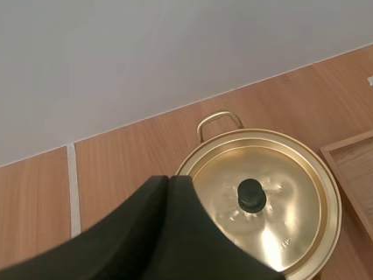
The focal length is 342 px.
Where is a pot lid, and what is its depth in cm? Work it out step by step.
Pixel: (262, 201)
Edge pixels: (213, 137), (330, 255)
Size in the image = sqrt((330 - 213)^2 + (255 - 137)^2) = 166 px
True size: about 16.4 cm
Distance = focal length * true size / size in the image = 342 * 16.4 / 166 = 33.8 cm
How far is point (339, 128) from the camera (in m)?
0.452
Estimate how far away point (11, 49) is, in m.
0.365
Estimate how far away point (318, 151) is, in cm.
43.3
